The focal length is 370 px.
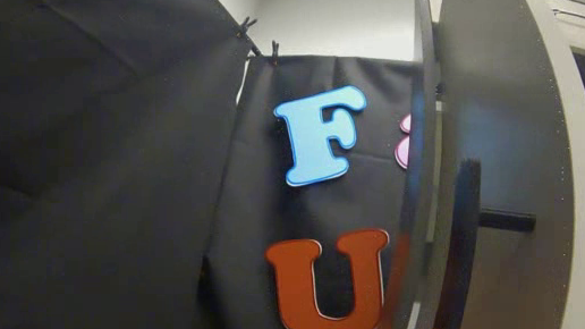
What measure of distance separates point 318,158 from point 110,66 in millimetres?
584

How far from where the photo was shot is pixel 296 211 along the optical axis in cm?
94.9

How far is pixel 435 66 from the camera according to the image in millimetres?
432

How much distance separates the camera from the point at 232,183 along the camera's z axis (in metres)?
0.99

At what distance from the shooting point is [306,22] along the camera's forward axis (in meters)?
1.81

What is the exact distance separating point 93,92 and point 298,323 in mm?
742

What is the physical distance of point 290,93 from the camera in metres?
1.16

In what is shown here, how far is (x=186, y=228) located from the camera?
85.2 centimetres

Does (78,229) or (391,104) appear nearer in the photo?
(78,229)

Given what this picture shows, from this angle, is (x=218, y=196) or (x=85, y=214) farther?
(x=218, y=196)

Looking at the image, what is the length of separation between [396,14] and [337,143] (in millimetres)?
1122

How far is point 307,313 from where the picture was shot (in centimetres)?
81.8

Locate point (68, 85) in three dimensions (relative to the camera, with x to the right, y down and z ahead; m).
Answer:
(-0.393, -0.172, 0.557)

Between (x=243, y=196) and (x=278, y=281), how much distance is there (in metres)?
0.27

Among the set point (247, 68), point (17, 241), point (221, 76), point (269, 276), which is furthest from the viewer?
point (247, 68)

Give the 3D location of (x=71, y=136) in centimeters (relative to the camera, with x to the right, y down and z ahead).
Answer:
(-38.7, -6.6, 56.8)

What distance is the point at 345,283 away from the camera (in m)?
0.86

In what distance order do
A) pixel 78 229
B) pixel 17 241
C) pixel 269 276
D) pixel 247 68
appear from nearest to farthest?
pixel 17 241, pixel 78 229, pixel 269 276, pixel 247 68

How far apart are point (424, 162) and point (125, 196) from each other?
572mm

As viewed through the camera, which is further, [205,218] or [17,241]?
[205,218]

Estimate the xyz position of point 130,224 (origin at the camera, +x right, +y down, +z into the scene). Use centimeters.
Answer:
(-32.9, 13.4, 69.0)

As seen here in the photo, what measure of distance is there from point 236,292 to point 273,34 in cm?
151.0

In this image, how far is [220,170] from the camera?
1.01 metres
